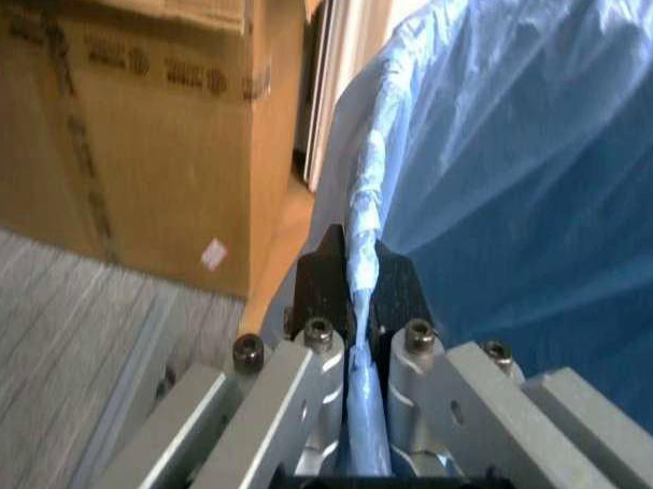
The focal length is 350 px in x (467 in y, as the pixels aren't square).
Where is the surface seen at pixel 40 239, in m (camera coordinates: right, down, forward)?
(-0.546, -0.008, 0.647)

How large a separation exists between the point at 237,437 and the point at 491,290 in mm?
229

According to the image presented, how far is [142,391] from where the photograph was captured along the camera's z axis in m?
0.444

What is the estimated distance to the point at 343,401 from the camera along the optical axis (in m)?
0.100

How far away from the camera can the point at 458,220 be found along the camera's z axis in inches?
8.84

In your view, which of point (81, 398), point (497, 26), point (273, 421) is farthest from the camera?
point (81, 398)

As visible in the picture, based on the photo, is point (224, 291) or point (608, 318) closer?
point (608, 318)

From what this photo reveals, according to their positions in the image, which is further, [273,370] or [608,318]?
[608,318]

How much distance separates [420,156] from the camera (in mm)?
195

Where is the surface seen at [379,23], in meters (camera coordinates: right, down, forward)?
(0.101, -0.319, 0.668)

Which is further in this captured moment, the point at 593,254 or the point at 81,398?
the point at 81,398

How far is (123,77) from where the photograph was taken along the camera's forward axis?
46.3 cm

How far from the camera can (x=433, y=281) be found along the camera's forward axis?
0.250 m

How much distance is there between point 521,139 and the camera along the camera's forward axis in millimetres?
194

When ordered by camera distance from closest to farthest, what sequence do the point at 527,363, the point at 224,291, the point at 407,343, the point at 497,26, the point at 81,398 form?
the point at 407,343
the point at 497,26
the point at 527,363
the point at 81,398
the point at 224,291

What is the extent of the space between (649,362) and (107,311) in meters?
0.694

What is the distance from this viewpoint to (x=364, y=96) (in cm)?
14.7

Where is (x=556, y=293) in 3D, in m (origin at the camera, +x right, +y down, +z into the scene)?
(0.153, 0.025, 0.233)

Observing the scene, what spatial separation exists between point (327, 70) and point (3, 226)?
68.0cm

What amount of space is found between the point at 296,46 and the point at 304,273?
2.040 feet

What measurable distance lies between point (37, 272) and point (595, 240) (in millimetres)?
801

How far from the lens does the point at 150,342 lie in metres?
0.466

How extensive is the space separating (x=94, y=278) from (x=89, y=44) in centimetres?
33.1
